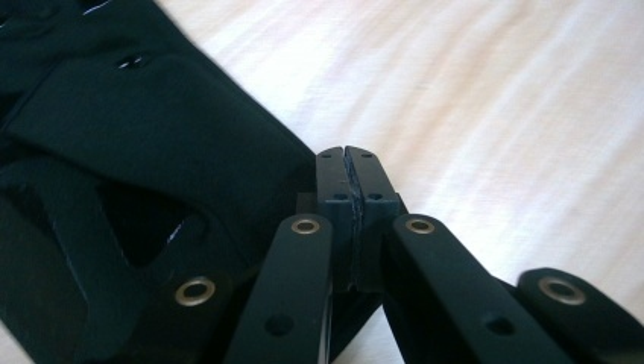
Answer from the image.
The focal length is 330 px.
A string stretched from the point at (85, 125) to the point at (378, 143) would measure 9.8 centimeters.
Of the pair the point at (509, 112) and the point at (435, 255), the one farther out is the point at (509, 112).
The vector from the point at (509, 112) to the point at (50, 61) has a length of 17.1 centimeters.
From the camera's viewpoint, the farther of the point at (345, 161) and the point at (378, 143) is the point at (378, 143).
